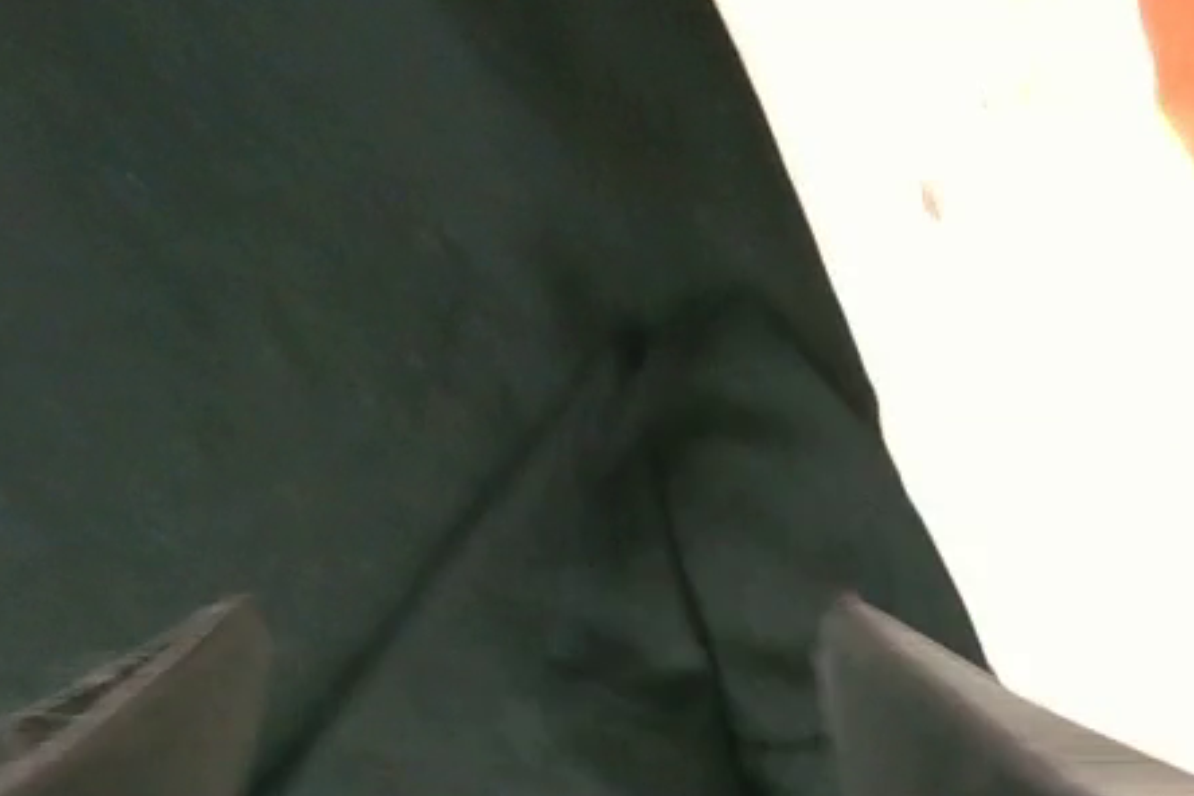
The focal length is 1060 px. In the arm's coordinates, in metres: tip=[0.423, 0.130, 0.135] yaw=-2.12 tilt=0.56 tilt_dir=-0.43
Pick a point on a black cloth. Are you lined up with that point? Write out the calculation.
Black cloth: pixel (291, 224)
Going straight down, the gripper lands at: (575, 423)
Error right in the image ≈ -0.067 m
Error up in the image ≈ 0.048 m
Image right, in the arm's axes = (cos(yaw), sin(yaw)) = (cos(-2.12), sin(-2.12)) = (-0.522, -0.853)
Image up, in the arm's axes = (-sin(yaw), cos(yaw)) = (0.853, -0.522)
Move = error right · image right + error up · image up = -0.067 · (-0.522, -0.853) + 0.048 · (0.853, -0.522) = (0.076, 0.032) m
Goal = tip + move = (0.423, 0.130) + (0.076, 0.032) = (0.499, 0.162) m
Distance to move = √(0.076² + 0.032²) = 0.082 m
Lined up (within 0.02 m)? 0.082 ≥ 0.02, so no
